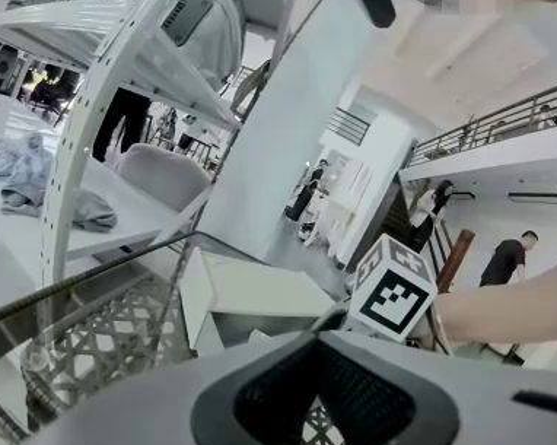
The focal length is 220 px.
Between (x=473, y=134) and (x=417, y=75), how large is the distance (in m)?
2.24

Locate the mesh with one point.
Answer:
(99,339)

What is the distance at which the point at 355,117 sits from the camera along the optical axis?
567.6 centimetres

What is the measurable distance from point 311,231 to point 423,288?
3.16m

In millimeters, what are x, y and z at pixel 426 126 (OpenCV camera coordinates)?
(3831, -2623, 4750)

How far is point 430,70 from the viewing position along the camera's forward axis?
3845mm

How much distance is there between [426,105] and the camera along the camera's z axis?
441.3 cm

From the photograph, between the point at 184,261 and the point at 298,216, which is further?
the point at 298,216

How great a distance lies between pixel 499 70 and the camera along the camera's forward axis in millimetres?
2410

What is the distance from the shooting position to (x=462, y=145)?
340.4 centimetres

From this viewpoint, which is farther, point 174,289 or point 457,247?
point 457,247

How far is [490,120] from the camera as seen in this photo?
2842 millimetres

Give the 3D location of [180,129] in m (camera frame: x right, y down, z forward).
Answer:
(-2.436, -2.250, 5.071)

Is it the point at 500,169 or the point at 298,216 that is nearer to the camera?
the point at 500,169

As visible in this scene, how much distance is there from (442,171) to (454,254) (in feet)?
6.89

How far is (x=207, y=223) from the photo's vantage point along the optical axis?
0.70 meters

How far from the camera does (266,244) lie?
27.28 inches

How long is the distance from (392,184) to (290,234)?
5.829 feet
